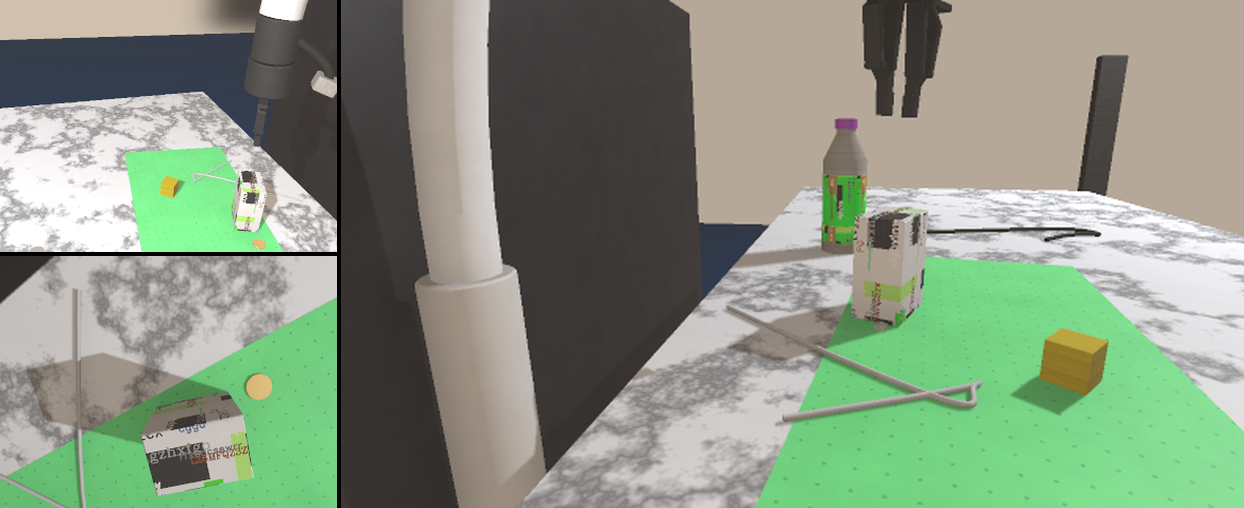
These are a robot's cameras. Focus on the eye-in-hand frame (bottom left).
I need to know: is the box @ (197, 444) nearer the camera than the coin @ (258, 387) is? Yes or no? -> yes
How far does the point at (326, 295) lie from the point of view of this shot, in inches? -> 10.7 in
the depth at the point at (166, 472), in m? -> 0.204 m
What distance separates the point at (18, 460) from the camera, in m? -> 0.313 m
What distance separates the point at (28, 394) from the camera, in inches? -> 12.0 in
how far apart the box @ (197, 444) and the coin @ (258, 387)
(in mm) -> 111 mm
